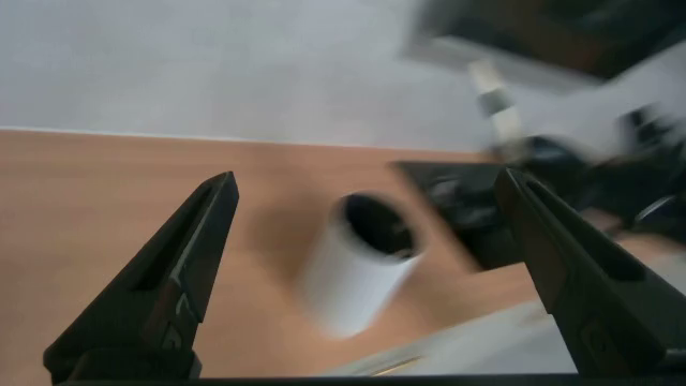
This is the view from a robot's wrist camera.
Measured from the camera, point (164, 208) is 63.8cm away.
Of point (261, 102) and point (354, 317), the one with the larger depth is point (261, 102).
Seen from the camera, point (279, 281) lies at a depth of 61.1cm.
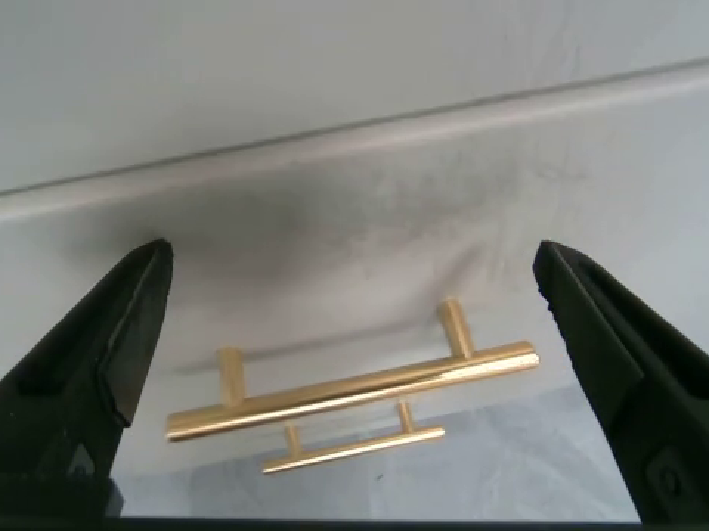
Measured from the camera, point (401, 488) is 59.7cm away.
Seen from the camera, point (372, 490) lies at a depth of 59.6cm.
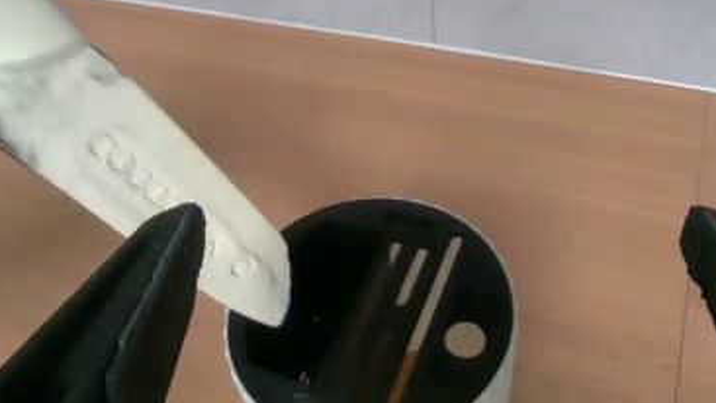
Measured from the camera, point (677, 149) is 64.1cm away.
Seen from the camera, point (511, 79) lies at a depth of 73.9cm.
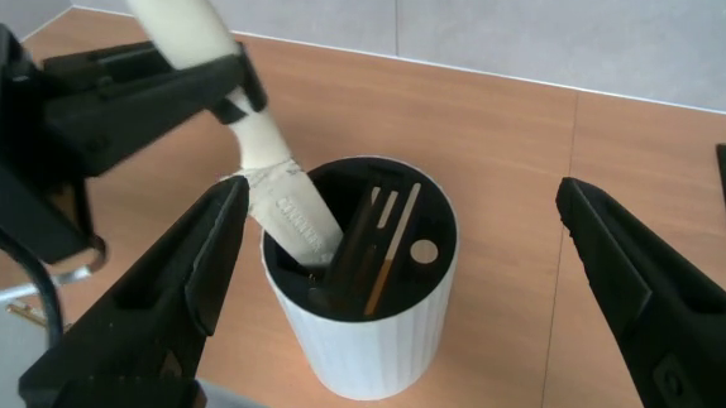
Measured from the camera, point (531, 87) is 67.4cm away.
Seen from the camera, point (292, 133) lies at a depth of 68.2cm.
